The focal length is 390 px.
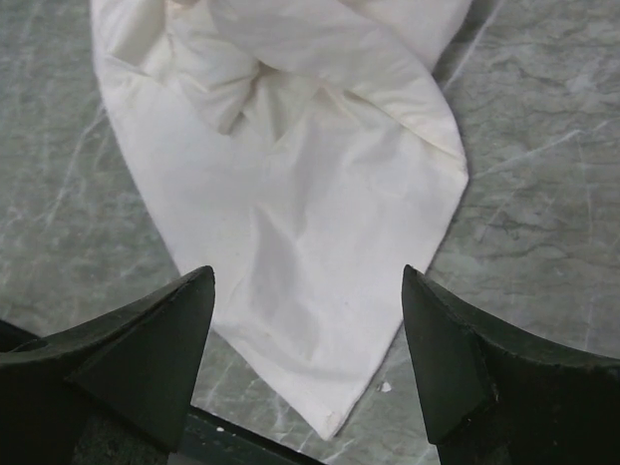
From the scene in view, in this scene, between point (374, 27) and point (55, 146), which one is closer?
point (374, 27)

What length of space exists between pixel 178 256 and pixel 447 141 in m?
0.24

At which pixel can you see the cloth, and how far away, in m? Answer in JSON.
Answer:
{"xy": [292, 192], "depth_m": 0.305}

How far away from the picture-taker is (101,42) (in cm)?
38.3

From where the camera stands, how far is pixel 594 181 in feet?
0.75

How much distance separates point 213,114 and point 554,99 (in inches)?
9.71

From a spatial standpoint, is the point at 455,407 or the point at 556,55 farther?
the point at 556,55

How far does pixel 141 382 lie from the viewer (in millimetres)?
92

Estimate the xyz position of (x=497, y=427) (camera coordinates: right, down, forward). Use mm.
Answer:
(33, 35, 68)

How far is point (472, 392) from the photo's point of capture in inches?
3.09

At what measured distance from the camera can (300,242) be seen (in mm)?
302

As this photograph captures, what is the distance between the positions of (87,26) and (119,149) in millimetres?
133

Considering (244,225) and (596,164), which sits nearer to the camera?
(596,164)

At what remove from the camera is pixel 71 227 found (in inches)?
15.71

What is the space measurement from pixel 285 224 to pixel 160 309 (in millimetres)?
207

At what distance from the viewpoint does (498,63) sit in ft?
0.82

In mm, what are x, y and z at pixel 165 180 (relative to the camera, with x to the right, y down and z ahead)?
(-129, -47, 352)

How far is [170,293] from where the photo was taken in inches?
4.55
